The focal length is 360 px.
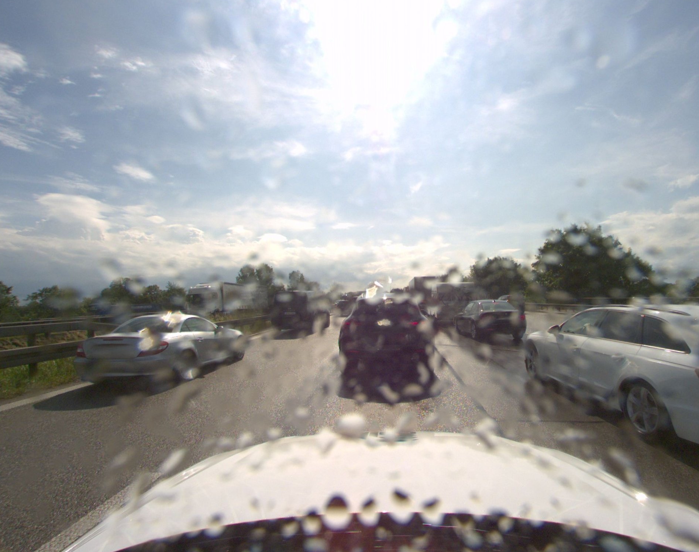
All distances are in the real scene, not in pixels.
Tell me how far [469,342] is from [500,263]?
184 feet

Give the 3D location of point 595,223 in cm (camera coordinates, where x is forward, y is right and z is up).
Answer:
(3493, 2533, 533)

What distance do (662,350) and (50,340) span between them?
11949mm

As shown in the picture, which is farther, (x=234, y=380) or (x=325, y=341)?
(x=325, y=341)

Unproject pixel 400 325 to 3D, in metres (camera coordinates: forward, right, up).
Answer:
(6.35, 0.94, -0.88)

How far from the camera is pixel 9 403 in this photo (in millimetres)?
6126

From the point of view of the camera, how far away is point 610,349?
4015 mm

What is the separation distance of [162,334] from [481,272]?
62.2m

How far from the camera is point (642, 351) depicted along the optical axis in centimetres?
355

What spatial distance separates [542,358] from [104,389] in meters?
7.43

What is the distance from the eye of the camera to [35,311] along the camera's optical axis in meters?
66.5

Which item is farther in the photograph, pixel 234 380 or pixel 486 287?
pixel 486 287

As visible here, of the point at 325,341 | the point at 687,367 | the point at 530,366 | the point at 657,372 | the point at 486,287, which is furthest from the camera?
the point at 486,287

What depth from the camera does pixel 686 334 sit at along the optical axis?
3111 mm

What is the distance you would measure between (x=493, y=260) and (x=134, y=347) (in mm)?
63246

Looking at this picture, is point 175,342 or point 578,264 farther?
point 578,264

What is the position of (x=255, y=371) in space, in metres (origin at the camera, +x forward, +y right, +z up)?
(7.91, -2.02, -2.05)

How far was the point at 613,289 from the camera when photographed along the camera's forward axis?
31674mm

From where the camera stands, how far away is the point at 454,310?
19224 mm

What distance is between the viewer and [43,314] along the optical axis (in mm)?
65158

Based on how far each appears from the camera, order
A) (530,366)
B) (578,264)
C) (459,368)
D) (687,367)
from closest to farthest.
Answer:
(687,367)
(530,366)
(459,368)
(578,264)

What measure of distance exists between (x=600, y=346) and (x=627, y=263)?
36.9m

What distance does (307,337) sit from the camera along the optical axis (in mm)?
15428
